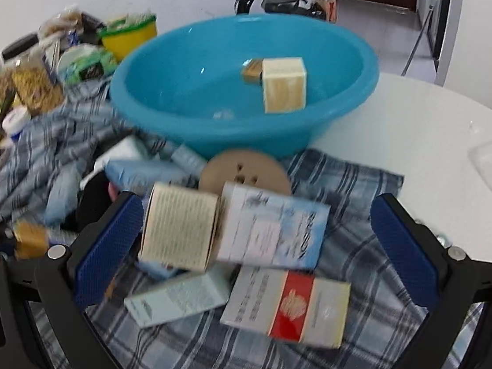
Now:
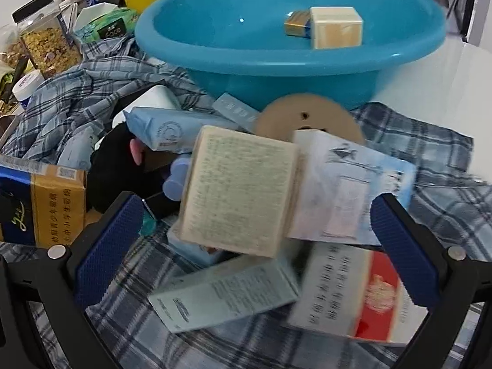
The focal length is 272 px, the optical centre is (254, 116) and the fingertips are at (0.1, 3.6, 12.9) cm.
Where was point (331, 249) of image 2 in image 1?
[253, 269]
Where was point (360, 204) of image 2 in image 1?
[275, 237]
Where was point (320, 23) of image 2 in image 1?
[268, 78]
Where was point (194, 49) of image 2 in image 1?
[154, 117]
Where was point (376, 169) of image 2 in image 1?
[288, 211]
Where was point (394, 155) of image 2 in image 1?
[319, 196]
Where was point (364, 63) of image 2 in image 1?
[290, 128]
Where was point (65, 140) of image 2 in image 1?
[54, 177]
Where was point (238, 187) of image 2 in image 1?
[177, 225]
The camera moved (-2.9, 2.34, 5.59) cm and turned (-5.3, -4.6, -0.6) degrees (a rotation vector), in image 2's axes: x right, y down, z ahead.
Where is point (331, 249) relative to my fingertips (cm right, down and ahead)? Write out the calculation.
Same point in image 1: (253, 269)
Lens distortion: too large to triangulate
Depth ≈ 13.5 cm
Right of the camera ≈ 4.3 cm
Down from the camera ≈ 7.5 cm
From the fingertips = (right, down, depth) - fingertips = (4.3, 7.5, 13.5) - (0.1, 3.6, 12.9) = (4.2, 3.9, 0.6) cm
Between the fingers? no
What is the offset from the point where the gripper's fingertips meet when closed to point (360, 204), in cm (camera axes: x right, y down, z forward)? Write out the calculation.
Same point in image 1: (275, 237)
Lens distortion: too large to triangulate
Depth ≈ 13.6 cm
Right of the camera ≈ 5.9 cm
Down from the camera ≈ 4.8 cm
From the fingertips = (right, down, depth) - fingertips = (5.9, 4.8, 13.6) - (0.1, 3.6, 12.9) = (5.8, 1.2, 0.7) cm
Between the fingers? no
